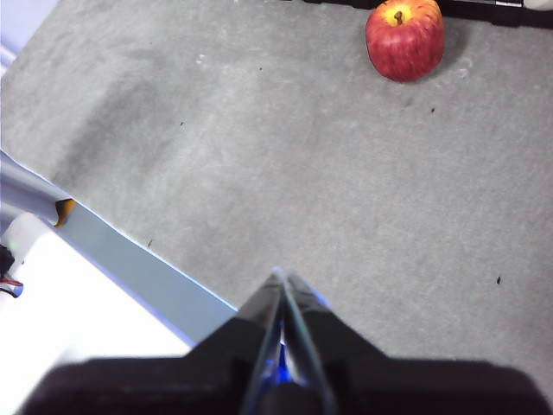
Distance from the end of the fingers to the apple, please. Tell me briefly.
Answer:
Something like 29.0 cm.
